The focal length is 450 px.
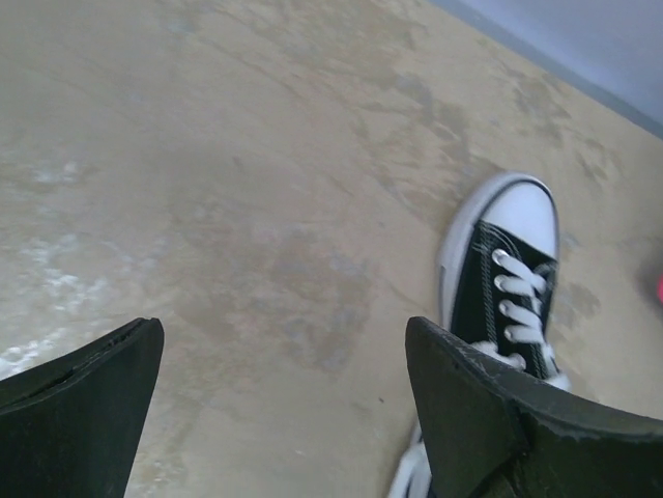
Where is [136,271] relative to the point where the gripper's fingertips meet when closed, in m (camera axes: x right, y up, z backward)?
(-0.095, 0.014, -0.099)

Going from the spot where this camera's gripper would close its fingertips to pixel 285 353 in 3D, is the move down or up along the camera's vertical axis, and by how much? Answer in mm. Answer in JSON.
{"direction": "down", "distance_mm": 38}

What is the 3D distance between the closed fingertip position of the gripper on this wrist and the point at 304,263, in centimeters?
14.1

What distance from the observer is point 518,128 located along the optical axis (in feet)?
1.238

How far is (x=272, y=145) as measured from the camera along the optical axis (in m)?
0.290

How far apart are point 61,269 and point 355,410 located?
0.194 meters

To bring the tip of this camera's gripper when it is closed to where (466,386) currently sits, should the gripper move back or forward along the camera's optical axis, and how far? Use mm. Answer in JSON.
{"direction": "back", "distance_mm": 52}

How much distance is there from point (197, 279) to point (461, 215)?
0.615 feet

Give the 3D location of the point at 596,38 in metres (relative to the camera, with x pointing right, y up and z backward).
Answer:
(0.222, 0.176, -0.386)

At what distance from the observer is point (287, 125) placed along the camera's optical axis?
11.64 inches

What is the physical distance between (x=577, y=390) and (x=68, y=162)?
1.303ft

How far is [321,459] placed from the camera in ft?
0.897

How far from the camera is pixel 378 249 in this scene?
309mm

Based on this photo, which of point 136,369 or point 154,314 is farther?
point 154,314

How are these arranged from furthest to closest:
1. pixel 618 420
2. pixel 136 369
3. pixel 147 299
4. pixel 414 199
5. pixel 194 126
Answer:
pixel 414 199, pixel 194 126, pixel 147 299, pixel 136 369, pixel 618 420

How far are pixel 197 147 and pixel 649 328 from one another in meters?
0.406

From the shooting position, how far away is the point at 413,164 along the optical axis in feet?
1.086

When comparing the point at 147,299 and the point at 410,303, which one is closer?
the point at 147,299

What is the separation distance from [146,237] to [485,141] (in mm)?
265

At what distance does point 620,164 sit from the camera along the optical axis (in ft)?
1.378

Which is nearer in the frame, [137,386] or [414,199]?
[137,386]

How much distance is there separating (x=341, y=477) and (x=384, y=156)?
0.216 metres

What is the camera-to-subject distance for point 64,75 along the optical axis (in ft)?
0.808

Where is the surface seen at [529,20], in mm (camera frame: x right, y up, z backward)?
(166, 192, -383)

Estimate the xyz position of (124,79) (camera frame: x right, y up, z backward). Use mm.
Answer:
(-124, 101, -259)

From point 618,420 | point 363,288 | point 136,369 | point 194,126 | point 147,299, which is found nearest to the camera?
point 618,420

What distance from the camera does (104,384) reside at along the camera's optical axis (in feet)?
0.330
